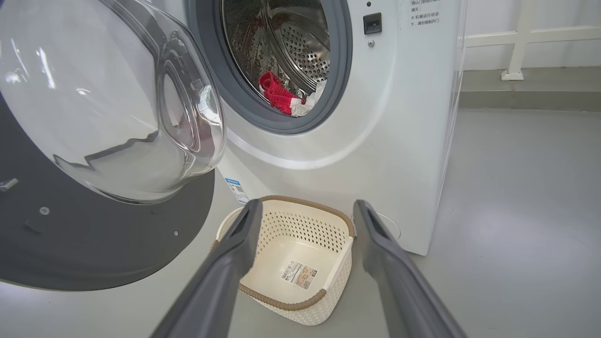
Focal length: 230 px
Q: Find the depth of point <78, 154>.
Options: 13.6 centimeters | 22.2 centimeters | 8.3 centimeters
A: 22.2 centimeters
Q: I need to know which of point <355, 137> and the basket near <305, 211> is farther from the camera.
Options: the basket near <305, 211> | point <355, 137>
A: the basket near <305, 211>
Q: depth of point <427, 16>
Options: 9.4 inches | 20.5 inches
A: 9.4 inches
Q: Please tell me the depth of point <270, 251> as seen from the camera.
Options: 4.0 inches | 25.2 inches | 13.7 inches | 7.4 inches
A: 25.2 inches
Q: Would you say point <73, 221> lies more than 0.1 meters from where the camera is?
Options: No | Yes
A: Yes
